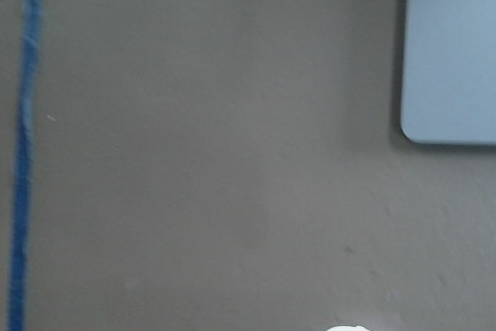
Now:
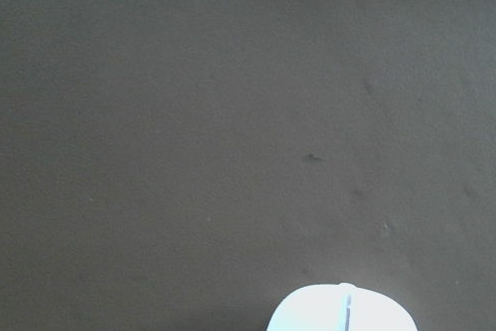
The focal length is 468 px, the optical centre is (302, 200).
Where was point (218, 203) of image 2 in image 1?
[289, 271]
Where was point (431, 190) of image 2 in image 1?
[418, 276]
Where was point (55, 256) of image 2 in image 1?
[185, 293]
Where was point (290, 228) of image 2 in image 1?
[330, 291]
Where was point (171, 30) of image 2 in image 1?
[274, 166]
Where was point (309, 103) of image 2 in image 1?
[351, 217]
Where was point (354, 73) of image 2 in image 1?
[380, 202]
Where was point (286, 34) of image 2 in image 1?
[342, 176]
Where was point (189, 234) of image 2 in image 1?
[269, 288]
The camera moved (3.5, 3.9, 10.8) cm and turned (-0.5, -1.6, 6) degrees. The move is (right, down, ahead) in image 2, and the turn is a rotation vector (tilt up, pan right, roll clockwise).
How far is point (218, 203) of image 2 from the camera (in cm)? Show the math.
Same point in image 1: (289, 271)
Lens distortion: small
With the camera's turn undone = (289, 271) rotated by (0.5, 1.6, -6) degrees = (309, 267)
Shift in x = 309 - 218 = 91 px
Pixels from centre = 309 - 302 = 7 px
Depth = (focal length * move right - pixels from centre * move ahead) / shift = (468 * 3.5 - 7 * 10.8) / 91 = (1638 - 75.6) / 91 = 1562.4 / 91 = 17.2 cm
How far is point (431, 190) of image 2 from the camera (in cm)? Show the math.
Same point in image 1: (418, 276)
Lens distortion: small
With the camera's turn undone = (418, 276) rotated by (0.5, 1.6, -6) degrees = (439, 259)
Shift in y = 259 - 190 = 69 px
Pixels from centre = 259 - 200 = 59 px
Depth = (focal length * move down - pixels from centre * move ahead) / shift = (468 * 3.9 - 59 * 10.8) / 69 = (1825.2 - 637.2) / 69 = 1188 / 69 = 17.2 cm
